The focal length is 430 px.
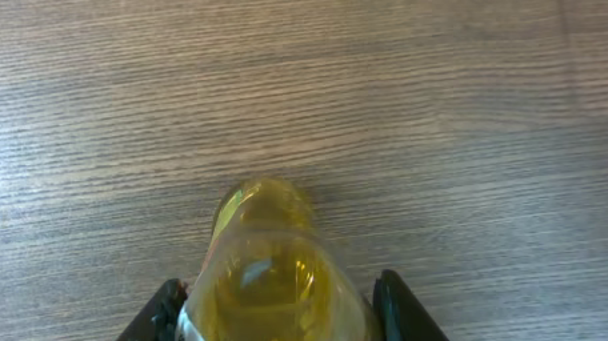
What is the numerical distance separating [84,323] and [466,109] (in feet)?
0.69

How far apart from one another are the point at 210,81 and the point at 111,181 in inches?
2.66

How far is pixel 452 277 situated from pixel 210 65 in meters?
0.16

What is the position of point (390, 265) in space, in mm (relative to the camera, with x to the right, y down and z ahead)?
(41, 46, 215)

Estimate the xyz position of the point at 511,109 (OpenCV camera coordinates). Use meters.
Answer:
(0.106, -0.031, 0.225)

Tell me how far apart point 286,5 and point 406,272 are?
145 mm

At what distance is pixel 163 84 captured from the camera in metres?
0.21

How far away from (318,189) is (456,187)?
70 millimetres

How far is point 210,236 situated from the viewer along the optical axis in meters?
0.21

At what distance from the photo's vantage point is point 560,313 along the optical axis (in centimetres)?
22.2

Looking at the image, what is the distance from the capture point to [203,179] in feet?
0.68

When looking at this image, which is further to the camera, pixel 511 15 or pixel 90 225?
pixel 511 15

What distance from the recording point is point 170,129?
0.680 feet

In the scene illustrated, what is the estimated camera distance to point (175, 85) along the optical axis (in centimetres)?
20.8

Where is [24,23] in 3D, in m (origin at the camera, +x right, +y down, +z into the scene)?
(-0.138, -0.073, 0.202)

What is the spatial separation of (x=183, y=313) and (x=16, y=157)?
0.17 meters

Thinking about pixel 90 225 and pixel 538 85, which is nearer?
pixel 90 225

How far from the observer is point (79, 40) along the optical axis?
20.5cm

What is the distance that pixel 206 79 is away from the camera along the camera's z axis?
21.0cm

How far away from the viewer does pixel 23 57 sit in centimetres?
20.2
